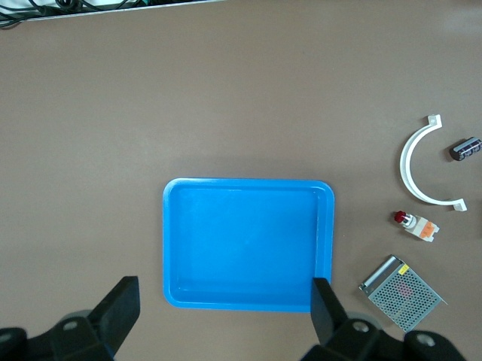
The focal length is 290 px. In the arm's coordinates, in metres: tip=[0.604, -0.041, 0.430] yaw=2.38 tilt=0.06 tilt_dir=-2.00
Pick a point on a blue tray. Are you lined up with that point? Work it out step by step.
Blue tray: at (248, 242)
Where the gripper would land: (243, 207)
Gap right in the image ~ 0.010 m
Gap up in the image ~ -0.073 m
Image right, in the arm's axes = (cos(yaw), sin(yaw)) = (cos(2.38), sin(2.38)) = (-0.724, 0.690)
Image up, in the arm's axes = (-sin(yaw), cos(yaw)) = (-0.690, -0.724)
Move = gap right * image right + gap up * image up = 0.010 * (-0.724, 0.690) + (-0.073) * (-0.690, -0.724) = (0.043, 0.060) m
Goal = tip + move = (0.604, -0.041) + (0.043, 0.060) = (0.647, 0.019) m
Distance to move = sqrt(0.043**2 + 0.060**2) = 0.074 m
Lined up (within 0.02 m)? 0.074 >= 0.02, so no
